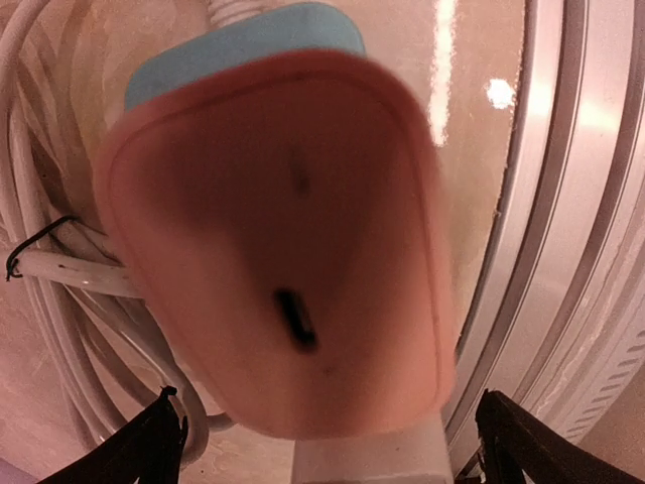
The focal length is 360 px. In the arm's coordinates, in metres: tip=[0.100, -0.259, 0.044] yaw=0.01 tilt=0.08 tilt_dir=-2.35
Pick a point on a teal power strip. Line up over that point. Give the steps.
Teal power strip: at (300, 25)
Spot straight below the gripper: (332, 331)
Error right in the picture ≈ -0.007 m
Error up in the picture ≈ 0.099 m
Picture right, in the arm's axes = (cos(yaw), sin(yaw)) = (cos(0.01), sin(0.01)) = (1.000, 0.010)
Picture up, in the arm's axes = (-sin(yaw), cos(yaw)) = (-0.010, 1.000)
Move = error right * picture right + error up * picture up = -0.007 * (1.000, 0.010) + 0.099 * (-0.010, 1.000) = (-0.008, 0.099) m
New position = tip + move = (0.100, -0.259) + (-0.008, 0.099) = (0.092, -0.160) m
Length of the move = sqrt((-0.008)^2 + 0.099^2) = 0.099 m
Lined up already (within 0.02 m)? 0.099 >= 0.02, so no
